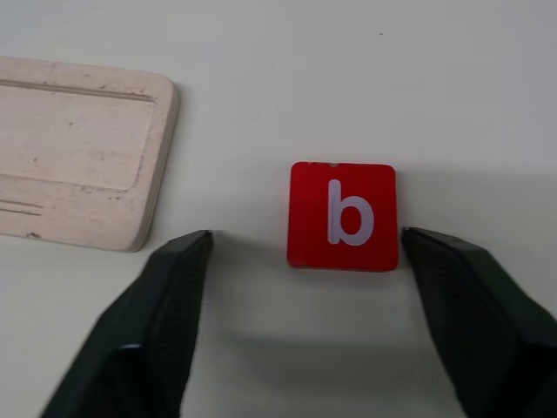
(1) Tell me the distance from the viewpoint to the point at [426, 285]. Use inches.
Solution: It's 3.5 in away.
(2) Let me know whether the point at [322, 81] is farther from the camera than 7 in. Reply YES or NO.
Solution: NO
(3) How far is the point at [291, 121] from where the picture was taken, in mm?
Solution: 121 mm from the camera.
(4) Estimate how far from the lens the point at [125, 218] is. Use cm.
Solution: I'd estimate 10.8 cm.
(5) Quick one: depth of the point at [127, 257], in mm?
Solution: The point at [127, 257] sits about 111 mm away.
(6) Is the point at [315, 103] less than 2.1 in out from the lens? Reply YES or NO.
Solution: NO
